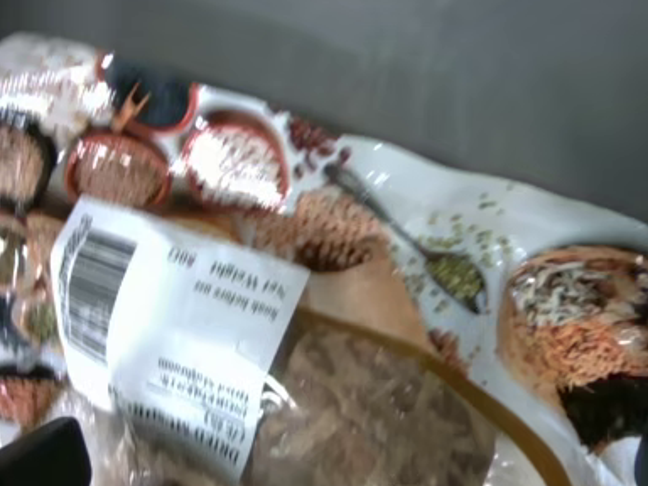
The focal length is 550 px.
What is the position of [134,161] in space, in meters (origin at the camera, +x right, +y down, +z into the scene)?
(-0.039, -0.017, 0.117)

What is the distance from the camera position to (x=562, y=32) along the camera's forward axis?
95 millimetres

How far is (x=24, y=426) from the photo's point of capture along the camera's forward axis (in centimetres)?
12.6

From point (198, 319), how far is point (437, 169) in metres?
0.05

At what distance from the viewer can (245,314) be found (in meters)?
0.10

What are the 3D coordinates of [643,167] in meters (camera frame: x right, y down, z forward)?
(0.056, -0.013, 0.092)

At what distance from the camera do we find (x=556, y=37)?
95mm

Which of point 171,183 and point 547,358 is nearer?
point 547,358

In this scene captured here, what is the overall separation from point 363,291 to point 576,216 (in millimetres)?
41

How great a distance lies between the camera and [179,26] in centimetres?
12.4

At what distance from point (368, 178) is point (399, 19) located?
3.1 centimetres

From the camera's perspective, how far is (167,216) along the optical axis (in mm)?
114

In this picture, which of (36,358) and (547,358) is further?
(36,358)

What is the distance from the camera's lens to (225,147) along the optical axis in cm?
11.3

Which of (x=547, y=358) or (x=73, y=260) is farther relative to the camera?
(x=73, y=260)

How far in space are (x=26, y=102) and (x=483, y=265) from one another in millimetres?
100

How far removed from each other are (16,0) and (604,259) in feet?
0.47

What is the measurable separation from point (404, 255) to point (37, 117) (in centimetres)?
8.3

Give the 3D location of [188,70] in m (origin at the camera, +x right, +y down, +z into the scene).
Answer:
(-0.030, -0.038, 0.125)

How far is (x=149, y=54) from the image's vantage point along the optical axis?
0.417ft

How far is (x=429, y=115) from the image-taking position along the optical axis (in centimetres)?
10.6
